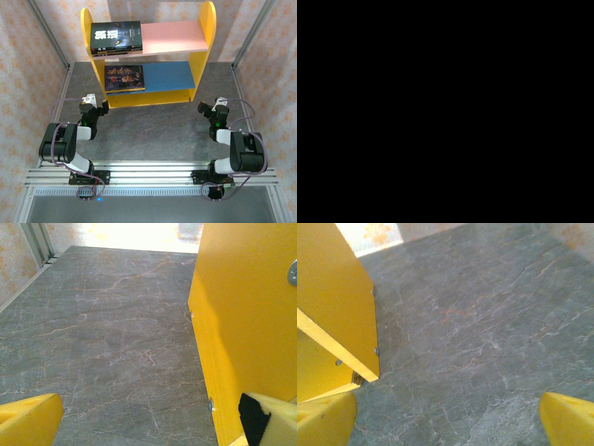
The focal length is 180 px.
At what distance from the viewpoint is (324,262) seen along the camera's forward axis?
175mm

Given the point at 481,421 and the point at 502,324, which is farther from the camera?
the point at 502,324

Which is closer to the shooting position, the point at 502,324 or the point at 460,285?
the point at 502,324

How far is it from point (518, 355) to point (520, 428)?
0.221 ft

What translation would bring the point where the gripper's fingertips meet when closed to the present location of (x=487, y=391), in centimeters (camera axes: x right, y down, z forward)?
(3.7, 1.8, 7.3)

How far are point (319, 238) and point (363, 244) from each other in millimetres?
249

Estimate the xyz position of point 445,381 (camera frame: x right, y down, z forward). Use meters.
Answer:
(-0.002, 0.049, 0.181)

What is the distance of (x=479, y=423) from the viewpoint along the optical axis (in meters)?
0.15

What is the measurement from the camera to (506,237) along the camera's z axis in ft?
1.09

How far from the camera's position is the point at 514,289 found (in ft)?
0.79

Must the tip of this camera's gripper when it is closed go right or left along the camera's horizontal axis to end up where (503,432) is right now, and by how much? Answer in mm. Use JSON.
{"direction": "right", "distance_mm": 45}

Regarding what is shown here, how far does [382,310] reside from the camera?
0.27m

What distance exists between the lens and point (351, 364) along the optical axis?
0.17 metres

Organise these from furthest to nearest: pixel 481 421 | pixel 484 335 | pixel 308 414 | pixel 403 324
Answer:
pixel 403 324, pixel 484 335, pixel 481 421, pixel 308 414

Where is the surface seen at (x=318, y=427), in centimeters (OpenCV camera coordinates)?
(-4.8, 3.5, 6.8)

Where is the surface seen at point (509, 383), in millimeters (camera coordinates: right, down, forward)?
(57, 47, 167)

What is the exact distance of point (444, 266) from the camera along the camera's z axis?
1.026 feet

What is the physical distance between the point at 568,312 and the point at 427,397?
0.18m

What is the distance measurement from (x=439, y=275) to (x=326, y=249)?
160 millimetres

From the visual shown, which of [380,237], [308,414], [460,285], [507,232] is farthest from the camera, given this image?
[380,237]

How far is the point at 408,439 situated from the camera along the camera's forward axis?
155 millimetres

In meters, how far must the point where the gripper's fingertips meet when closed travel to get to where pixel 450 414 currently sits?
0.08

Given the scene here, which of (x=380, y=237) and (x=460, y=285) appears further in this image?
(x=380, y=237)

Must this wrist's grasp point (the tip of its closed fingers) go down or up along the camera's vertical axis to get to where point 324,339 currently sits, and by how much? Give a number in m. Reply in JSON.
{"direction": "up", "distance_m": 0.030}

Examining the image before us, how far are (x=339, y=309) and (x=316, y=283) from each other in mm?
29

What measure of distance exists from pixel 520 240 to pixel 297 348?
38.3cm

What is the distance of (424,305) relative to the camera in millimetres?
260
